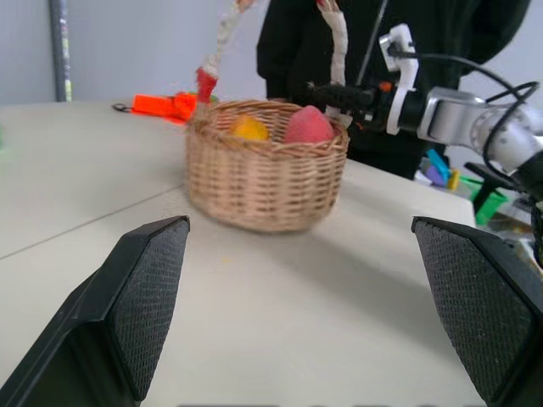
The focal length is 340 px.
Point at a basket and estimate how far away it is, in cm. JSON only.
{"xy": [270, 186], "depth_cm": 34.4}
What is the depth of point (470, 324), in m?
0.074
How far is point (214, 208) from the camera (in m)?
0.370
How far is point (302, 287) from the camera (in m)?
0.309
